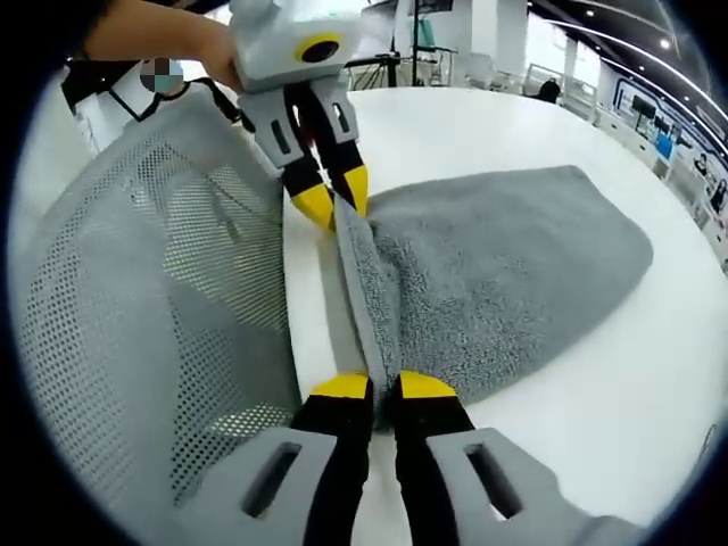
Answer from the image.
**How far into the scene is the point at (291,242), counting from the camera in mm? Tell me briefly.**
The depth is 202 millimeters.

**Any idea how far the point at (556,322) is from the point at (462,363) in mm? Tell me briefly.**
roughly 77 millimeters

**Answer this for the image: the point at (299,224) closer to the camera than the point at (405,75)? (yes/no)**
Yes.

